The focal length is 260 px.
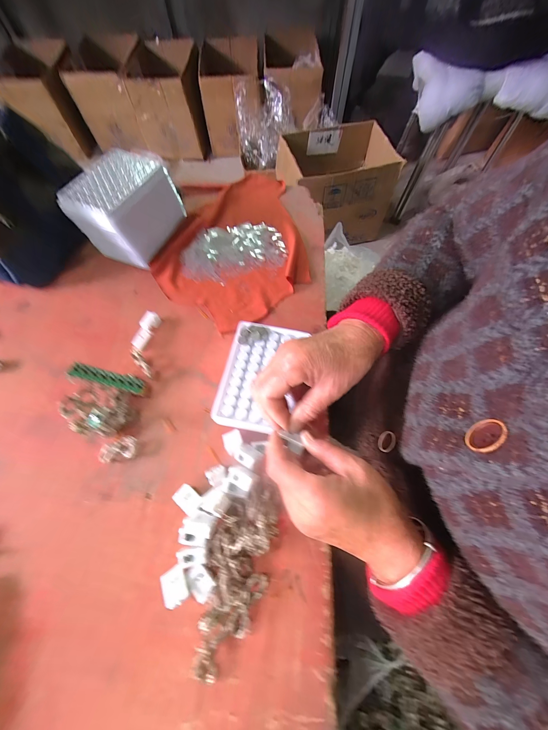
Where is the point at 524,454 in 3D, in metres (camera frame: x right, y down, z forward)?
(0.131, 0.047, 0.137)

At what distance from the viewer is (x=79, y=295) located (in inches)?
15.63

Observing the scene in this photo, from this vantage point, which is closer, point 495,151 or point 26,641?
point 26,641

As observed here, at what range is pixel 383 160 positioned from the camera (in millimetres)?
1162

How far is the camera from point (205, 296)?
0.394 metres

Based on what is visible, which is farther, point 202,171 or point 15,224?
point 202,171

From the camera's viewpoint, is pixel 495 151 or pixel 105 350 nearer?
pixel 105 350

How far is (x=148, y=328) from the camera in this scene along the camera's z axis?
1.203ft

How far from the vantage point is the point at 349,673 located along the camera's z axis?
42.6 cm

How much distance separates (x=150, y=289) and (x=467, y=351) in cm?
40.5

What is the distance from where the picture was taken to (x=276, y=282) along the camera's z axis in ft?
1.336

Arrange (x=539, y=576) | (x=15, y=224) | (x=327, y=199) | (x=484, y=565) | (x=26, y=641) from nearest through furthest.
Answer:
(x=539, y=576) → (x=484, y=565) → (x=26, y=641) → (x=15, y=224) → (x=327, y=199)

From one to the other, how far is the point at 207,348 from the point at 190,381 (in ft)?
0.168

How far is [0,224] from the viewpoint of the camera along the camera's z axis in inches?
13.56

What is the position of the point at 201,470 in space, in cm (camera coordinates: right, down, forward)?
(-8.3, 12.0, 29.9)

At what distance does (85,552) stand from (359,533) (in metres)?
0.277

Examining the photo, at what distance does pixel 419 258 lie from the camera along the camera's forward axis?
0.271 meters

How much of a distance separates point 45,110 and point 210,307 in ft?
5.096

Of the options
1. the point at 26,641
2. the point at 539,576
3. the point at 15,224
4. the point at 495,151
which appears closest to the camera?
the point at 539,576

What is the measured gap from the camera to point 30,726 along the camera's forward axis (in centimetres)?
22.4

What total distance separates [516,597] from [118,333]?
1.540ft

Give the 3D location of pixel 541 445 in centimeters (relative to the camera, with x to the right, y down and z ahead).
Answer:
(13.5, 4.1, 13.2)

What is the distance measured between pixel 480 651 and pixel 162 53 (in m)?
1.829
